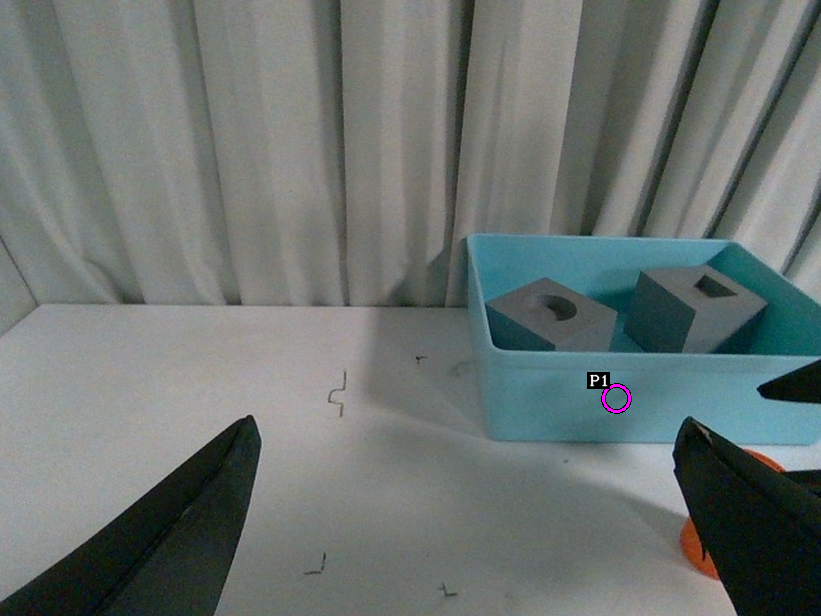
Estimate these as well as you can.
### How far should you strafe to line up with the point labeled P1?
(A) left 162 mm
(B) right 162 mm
B

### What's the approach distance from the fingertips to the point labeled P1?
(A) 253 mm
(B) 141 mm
A

